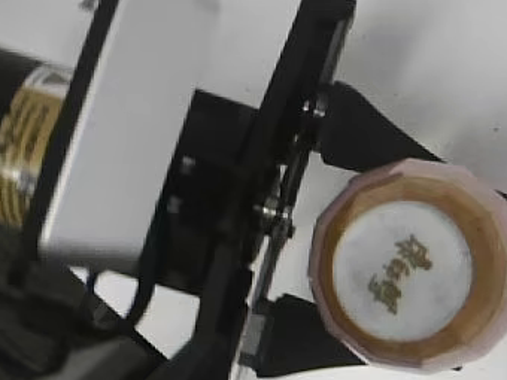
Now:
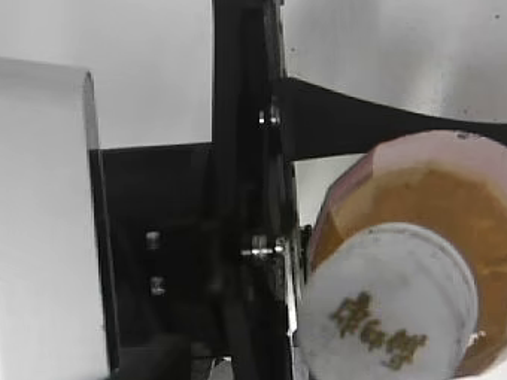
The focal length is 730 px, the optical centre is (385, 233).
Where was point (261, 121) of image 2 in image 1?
[305, 109]
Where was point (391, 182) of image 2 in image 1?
[417, 185]
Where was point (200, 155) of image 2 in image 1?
[246, 117]
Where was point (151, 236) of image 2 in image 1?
[186, 161]
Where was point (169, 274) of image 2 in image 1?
[187, 200]
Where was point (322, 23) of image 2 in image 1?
[348, 69]
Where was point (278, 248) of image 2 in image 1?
[283, 215]
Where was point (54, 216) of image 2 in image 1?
[158, 97]
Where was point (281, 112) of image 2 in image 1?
[326, 109]
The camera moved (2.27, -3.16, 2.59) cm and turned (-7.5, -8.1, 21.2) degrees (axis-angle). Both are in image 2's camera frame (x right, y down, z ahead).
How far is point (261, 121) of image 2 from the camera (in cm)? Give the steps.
Match in image 1: (305, 109)
Lens distortion: small
Without the rotation = (305, 109) rotated by (7.5, 8.1, -21.2) degrees = (348, 31)
Parallax in y = 31 − 121 = -90 px
Pixels from centre = 31 − 233 = -202 px
Depth = (focal length × move down − pixels from centre × move ahead) / parallax = (730 × (-3.16) − (-202) × 2.59) / (-90) = (-2306.8 − (-523.18)) / (-90) = -1783.62 / (-90) = 19.8 cm
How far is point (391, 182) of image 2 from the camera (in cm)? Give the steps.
Match in image 1: (417, 185)
Lens distortion: small
Without the rotation = (417, 185) rotated by (7.5, 8.1, -21.2) degrees = (483, 60)
Parallax in y = 60 − 182 = -122 px
Pixels from centre = 60 − 233 = -173 px
Depth = (focal length × move down − pixels from centre × move ahead) / parallax = (730 × (-3.16) − (-173) × 2.59) / (-122) = (-2306.8 − (-448.07)) / (-122) = -1858.73 / (-122) = 15.2 cm
